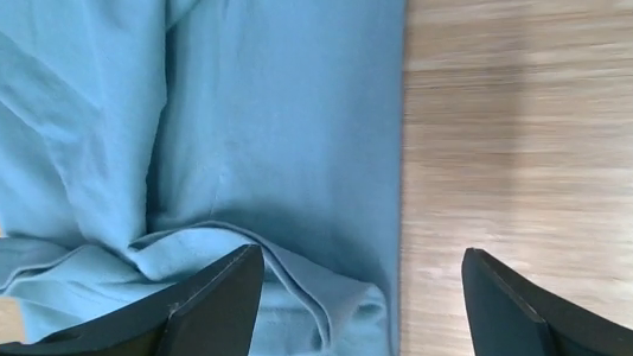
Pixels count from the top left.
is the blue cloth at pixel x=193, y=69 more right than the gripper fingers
No
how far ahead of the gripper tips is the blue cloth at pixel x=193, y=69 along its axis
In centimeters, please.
9.9 cm
